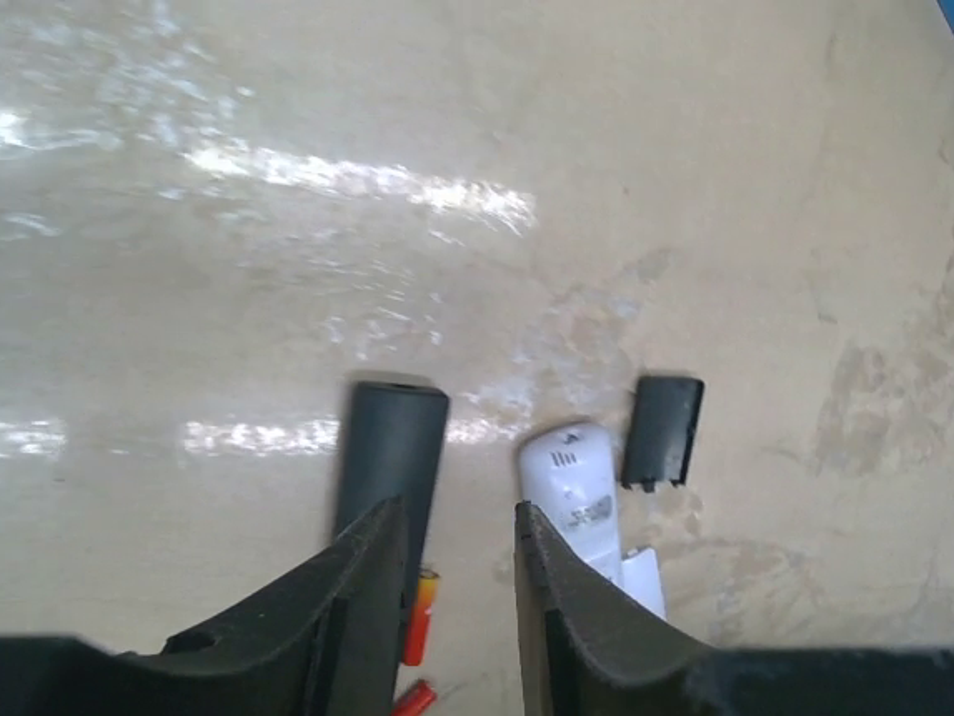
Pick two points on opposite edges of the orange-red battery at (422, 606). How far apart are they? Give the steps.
True span ≈ 4.5 cm
Edges: (411, 666), (430, 569)
Apparent span = √((430 − 411)² + (666 − 569)²) = 99 px
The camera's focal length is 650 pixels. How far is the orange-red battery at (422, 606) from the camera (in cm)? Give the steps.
Distance = focal length × true span ÷ apparent span = 650 × 4.5 ÷ 99 = 29.5 cm
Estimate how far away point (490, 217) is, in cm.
25.6
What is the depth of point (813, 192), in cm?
33.0
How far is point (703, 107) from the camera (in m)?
0.29
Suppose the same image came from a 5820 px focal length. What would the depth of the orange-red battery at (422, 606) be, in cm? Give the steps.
Distance = focal length × true span ÷ apparent span = 5820 × 4.5 ÷ 99 = 264.5 cm
